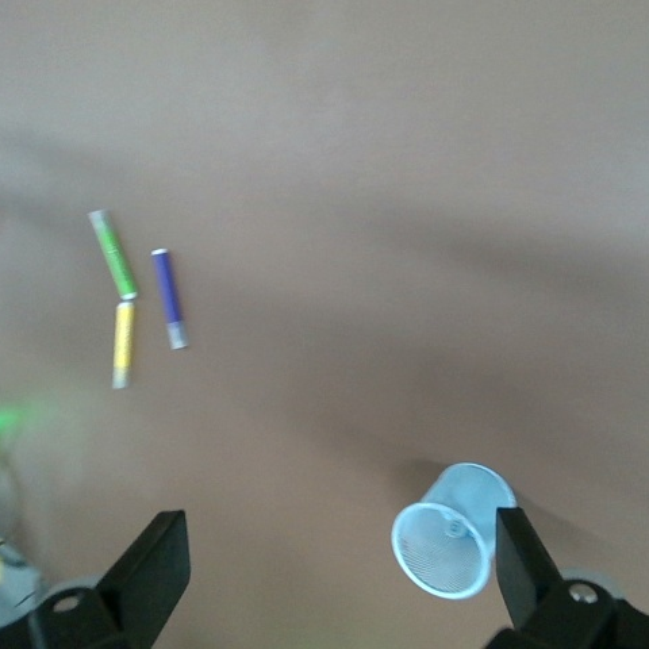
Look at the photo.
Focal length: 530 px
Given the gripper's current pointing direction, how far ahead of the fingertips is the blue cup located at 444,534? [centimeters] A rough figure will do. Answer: 35 cm.
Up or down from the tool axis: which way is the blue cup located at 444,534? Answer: Down.
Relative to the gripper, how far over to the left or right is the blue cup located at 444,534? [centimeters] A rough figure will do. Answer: Right 8 cm.
